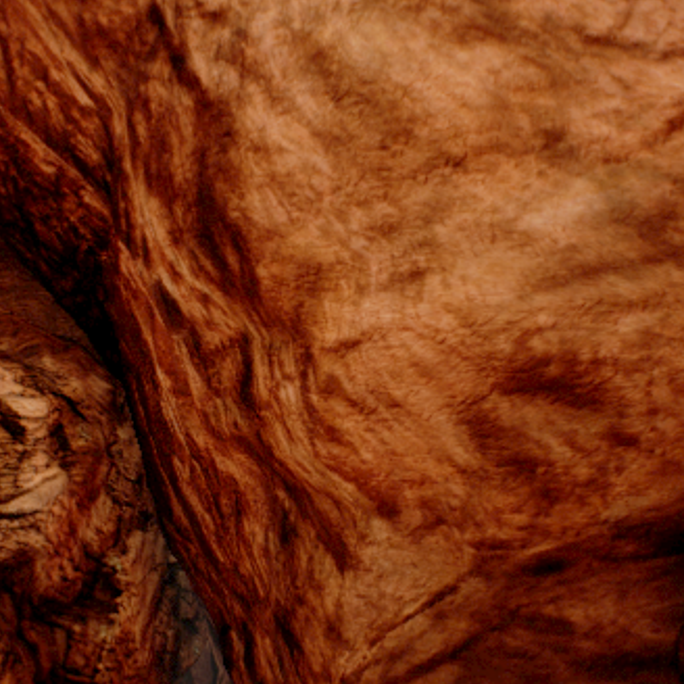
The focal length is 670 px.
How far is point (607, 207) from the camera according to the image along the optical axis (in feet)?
25.4

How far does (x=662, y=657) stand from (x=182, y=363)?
26.7ft

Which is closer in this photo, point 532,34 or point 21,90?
point 532,34

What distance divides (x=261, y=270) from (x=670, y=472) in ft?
18.3

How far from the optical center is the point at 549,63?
734 cm

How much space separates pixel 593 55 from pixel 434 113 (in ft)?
6.24

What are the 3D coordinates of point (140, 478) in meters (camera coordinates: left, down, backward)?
(4.49, 3.08, -14.68)

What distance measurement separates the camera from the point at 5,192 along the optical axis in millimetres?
15492

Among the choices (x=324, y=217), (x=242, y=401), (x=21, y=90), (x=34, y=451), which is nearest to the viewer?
(x=324, y=217)

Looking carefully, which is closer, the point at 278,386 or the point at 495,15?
the point at 495,15

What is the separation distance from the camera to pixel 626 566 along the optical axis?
837 cm

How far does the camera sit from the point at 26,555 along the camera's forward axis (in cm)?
1133

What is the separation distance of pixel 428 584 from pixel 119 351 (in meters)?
9.39

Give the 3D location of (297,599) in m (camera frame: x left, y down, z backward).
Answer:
(0.66, 3.83, -9.60)

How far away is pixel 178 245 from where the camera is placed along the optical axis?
9705mm

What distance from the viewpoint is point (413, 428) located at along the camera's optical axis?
812 centimetres

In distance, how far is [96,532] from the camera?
1282 centimetres

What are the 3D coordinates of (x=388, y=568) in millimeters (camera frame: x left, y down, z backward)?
(-643, 3128, -8958)

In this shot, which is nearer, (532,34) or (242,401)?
(532,34)

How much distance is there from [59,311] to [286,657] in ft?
35.3

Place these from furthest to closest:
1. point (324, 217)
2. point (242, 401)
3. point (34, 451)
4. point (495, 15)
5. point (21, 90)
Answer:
point (21, 90) > point (34, 451) > point (242, 401) > point (324, 217) > point (495, 15)

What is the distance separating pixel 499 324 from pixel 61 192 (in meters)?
10.2

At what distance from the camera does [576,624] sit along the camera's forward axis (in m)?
8.51
